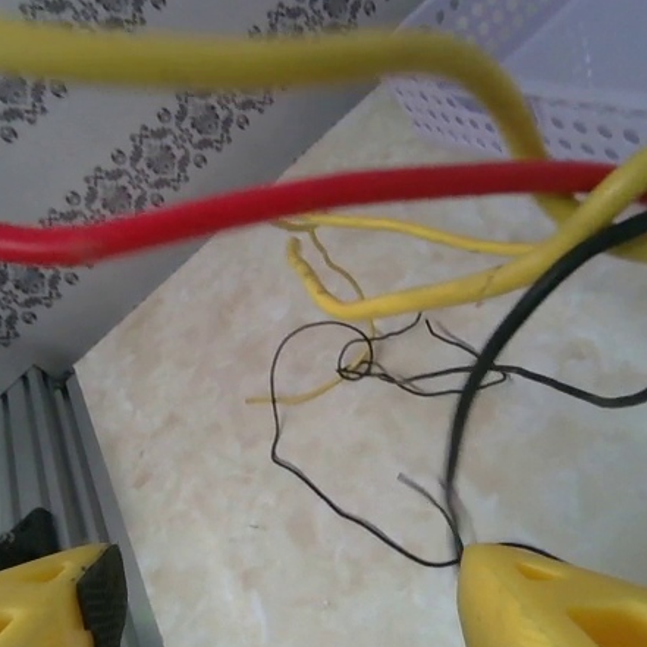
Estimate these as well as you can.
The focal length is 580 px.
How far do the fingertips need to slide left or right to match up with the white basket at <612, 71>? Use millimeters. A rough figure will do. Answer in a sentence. To line the gripper up with the white basket at <612, 71>, it needs to move 221 mm to the right.
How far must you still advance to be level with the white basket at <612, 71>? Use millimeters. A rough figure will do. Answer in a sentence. The approach depth from the fingertips to the white basket at <612, 71> is about 364 mm.
